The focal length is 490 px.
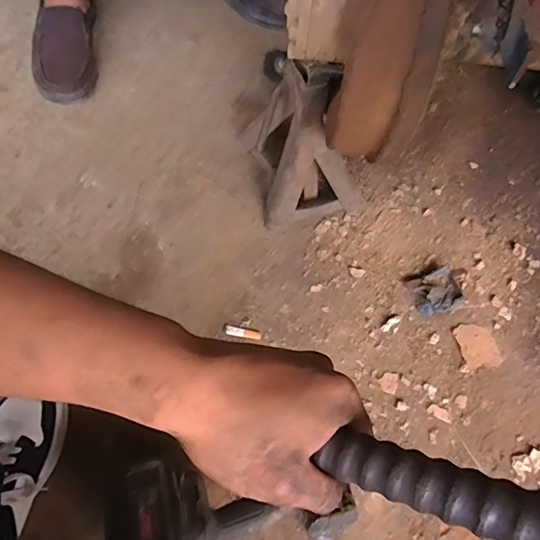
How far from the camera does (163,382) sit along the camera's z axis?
220 millimetres

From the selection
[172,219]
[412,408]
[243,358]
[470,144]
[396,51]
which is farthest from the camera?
[470,144]

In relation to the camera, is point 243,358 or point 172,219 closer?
point 243,358

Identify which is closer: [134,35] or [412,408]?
[412,408]

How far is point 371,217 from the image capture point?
2.554ft

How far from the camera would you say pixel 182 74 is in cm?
86.1

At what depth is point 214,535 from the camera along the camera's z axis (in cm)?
52.4

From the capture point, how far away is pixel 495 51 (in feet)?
1.661

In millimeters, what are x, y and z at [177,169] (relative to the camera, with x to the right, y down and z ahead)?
(-151, -163, 791)

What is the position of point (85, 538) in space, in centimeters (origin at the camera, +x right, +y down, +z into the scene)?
(-22.4, 32.7, 59.1)

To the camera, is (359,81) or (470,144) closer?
(359,81)

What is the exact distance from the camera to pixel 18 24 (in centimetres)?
87.3

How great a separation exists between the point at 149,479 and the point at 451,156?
679 millimetres

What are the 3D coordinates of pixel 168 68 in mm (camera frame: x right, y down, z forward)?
(-181, -359, 865)

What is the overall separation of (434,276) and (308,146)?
10.63 inches

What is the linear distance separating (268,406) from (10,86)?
2.717 feet

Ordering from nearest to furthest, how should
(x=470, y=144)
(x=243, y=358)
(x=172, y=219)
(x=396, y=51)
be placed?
(x=243, y=358) → (x=396, y=51) → (x=172, y=219) → (x=470, y=144)

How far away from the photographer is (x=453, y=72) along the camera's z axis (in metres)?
0.890

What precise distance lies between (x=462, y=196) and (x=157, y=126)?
0.521 m

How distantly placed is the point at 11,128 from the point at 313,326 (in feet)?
1.929

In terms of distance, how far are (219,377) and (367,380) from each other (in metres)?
0.487

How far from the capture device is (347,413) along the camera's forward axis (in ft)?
0.788

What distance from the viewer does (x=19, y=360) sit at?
20.2cm
